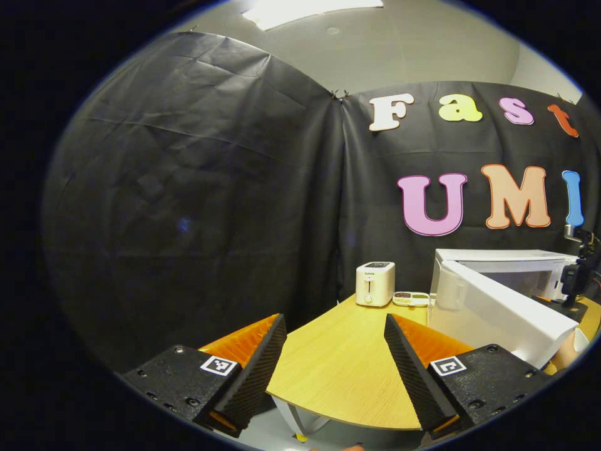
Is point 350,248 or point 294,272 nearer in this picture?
point 294,272

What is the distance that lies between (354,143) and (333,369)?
3.641 feet

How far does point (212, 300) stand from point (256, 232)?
10.70 inches

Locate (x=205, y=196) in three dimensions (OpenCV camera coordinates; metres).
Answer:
(-0.260, -0.086, 0.493)

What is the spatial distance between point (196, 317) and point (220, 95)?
75.0 cm

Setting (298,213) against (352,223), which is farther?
(352,223)

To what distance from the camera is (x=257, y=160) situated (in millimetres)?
618

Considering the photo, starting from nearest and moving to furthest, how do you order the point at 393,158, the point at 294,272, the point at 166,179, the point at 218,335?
the point at 166,179 → the point at 218,335 → the point at 294,272 → the point at 393,158

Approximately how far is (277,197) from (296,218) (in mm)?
122

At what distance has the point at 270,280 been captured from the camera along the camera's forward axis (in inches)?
24.96

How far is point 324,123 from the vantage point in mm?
917

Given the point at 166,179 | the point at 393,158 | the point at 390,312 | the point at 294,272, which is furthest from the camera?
the point at 393,158

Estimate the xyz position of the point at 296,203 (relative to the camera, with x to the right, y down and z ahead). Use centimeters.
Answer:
(-1.6, -9.2, 74.5)

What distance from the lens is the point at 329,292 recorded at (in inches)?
35.60

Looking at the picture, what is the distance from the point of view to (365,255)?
2.985ft

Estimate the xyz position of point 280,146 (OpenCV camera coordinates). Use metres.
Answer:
(-0.084, -0.328, 0.690)

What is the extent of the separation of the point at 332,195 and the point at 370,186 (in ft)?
0.655

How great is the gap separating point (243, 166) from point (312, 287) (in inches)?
23.35

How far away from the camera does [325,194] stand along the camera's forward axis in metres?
0.896

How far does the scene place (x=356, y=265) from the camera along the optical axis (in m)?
0.910

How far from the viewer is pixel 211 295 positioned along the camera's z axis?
484 mm

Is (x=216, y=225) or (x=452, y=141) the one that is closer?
(x=216, y=225)

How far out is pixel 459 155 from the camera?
0.607 meters
